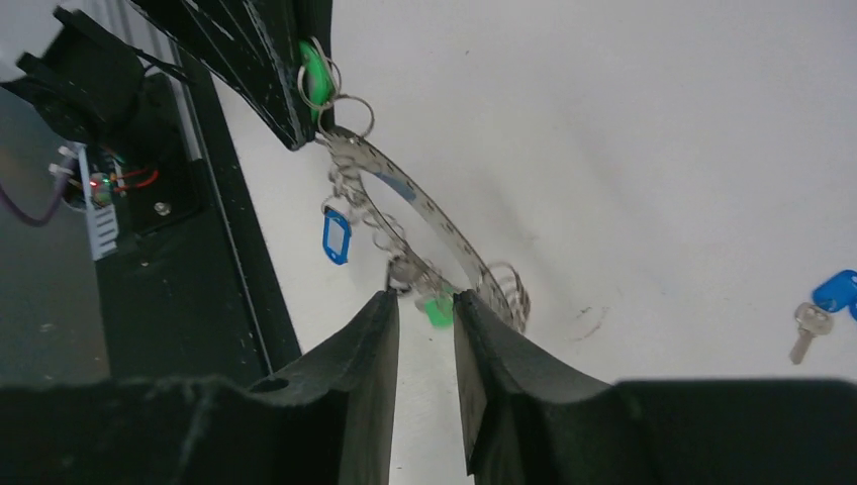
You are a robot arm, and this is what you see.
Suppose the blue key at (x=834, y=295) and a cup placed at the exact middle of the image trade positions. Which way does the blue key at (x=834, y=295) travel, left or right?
Left

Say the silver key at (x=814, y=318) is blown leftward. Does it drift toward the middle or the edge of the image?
The middle

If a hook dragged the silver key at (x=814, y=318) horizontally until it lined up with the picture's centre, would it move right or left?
Left

